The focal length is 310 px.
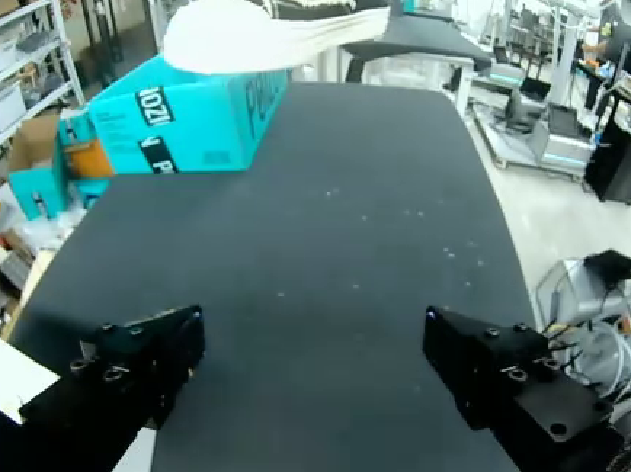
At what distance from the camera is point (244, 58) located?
0.18 m

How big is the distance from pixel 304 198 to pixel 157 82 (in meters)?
0.47

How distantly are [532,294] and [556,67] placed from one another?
1.62 meters

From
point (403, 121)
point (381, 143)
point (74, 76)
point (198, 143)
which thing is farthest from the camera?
point (74, 76)

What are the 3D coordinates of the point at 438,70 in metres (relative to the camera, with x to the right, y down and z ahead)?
(1.168, -1.528, 2.418)

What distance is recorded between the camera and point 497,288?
1.034 feet

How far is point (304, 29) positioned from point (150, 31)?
3.72 meters

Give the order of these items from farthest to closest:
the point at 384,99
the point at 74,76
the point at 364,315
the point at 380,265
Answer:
the point at 74,76 > the point at 384,99 > the point at 380,265 > the point at 364,315

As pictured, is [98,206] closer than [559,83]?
Yes

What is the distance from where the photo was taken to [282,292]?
332mm

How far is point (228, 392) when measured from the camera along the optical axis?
0.26 meters

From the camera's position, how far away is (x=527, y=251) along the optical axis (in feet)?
3.96

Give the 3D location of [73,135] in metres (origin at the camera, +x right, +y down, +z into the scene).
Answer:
(-1.220, -0.468, 1.127)

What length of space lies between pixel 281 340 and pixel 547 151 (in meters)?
1.99

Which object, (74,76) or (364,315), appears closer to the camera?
(364,315)

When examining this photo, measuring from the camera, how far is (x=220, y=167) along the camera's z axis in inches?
18.70

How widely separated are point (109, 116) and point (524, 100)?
2.44 m

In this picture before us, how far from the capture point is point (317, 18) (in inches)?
7.17

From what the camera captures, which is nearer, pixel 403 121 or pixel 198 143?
pixel 198 143

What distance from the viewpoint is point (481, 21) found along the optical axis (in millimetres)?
2908

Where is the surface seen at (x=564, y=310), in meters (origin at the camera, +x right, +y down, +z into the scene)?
(0.831, 0.274, 0.759)

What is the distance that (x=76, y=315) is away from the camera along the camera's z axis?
0.30m

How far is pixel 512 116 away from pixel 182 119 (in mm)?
2325
